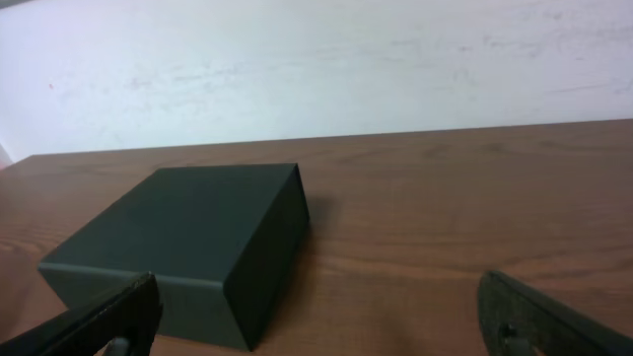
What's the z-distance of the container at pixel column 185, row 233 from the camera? 29.2 cm
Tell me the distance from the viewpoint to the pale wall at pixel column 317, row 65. 59.4 cm
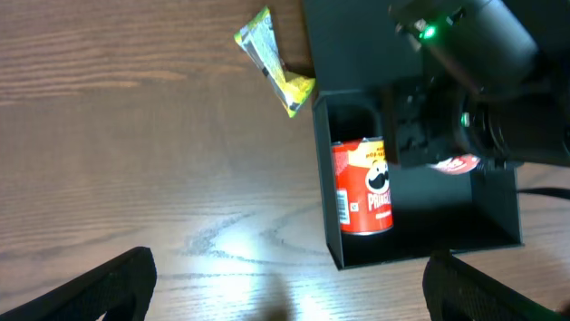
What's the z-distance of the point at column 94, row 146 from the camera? 37.5 cm
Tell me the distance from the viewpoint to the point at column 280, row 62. 34.1 cm
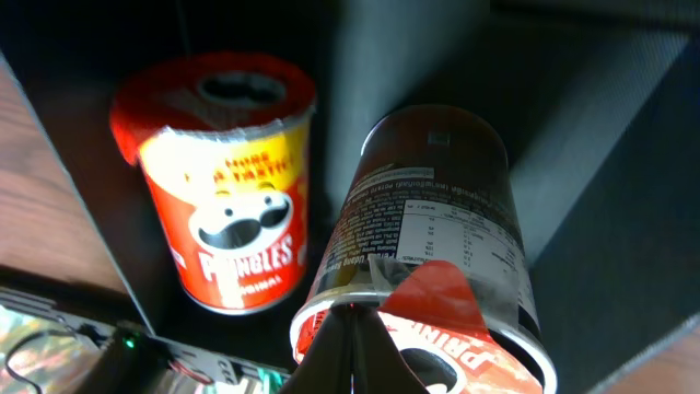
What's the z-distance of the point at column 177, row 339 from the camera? 18.9 cm
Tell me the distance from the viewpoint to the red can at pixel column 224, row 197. 12.5 cm
